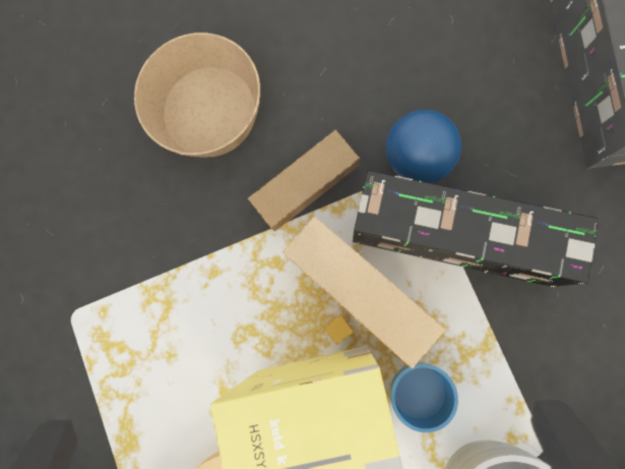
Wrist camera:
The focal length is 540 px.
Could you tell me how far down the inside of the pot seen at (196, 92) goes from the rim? 0.043 m
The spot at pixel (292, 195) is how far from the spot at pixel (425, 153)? 0.115 m
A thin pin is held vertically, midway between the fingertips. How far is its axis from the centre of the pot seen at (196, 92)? 0.234 m
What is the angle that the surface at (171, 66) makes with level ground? 75 degrees
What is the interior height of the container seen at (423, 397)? 0.029 m
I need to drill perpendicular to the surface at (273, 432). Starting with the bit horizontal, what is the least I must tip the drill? 90 degrees
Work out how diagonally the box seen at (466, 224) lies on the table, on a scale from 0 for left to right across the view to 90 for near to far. 13 degrees
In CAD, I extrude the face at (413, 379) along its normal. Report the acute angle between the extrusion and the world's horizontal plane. 90 degrees
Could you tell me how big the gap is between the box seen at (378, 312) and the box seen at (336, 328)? 0.005 m
